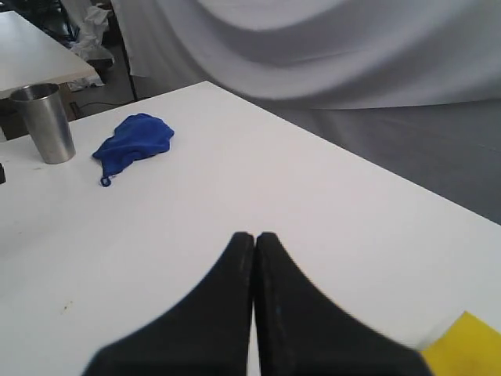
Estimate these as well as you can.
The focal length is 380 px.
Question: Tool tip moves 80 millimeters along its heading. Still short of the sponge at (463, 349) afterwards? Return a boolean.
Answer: true

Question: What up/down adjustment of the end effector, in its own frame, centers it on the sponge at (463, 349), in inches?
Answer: 9 inches down

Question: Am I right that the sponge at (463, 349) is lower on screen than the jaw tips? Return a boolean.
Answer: true

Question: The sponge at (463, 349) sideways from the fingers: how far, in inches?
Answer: 8 inches right

